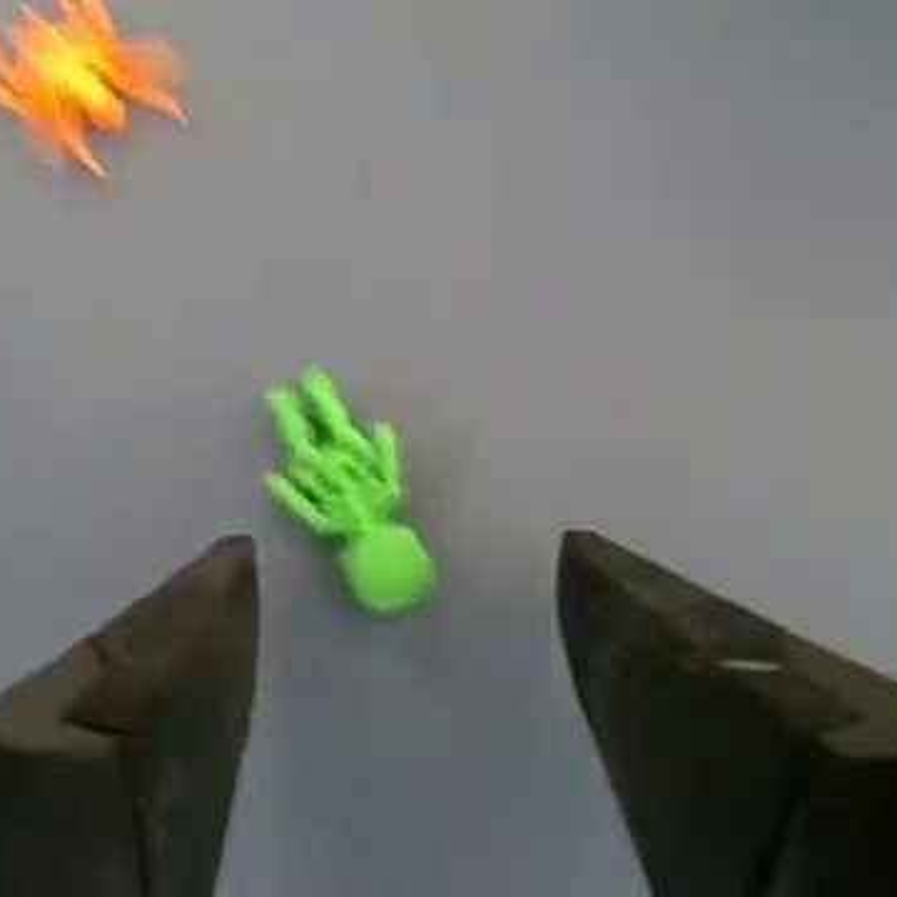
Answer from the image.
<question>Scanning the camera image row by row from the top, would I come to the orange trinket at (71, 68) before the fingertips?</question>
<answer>Yes</answer>
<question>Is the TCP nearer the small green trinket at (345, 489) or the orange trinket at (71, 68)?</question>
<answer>The small green trinket</answer>
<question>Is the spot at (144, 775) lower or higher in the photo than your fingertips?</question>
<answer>Lower</answer>
